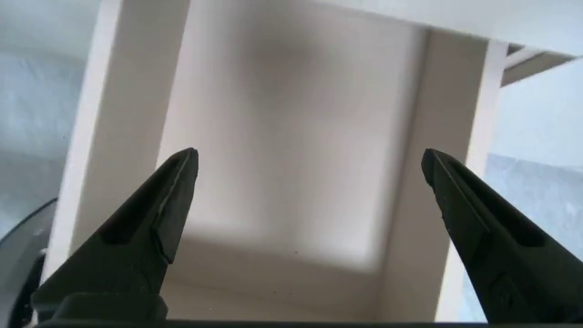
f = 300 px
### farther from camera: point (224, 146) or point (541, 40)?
point (224, 146)

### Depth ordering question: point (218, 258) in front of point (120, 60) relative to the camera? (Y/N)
N

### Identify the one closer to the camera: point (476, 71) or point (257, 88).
point (476, 71)

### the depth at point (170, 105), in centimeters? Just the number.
40

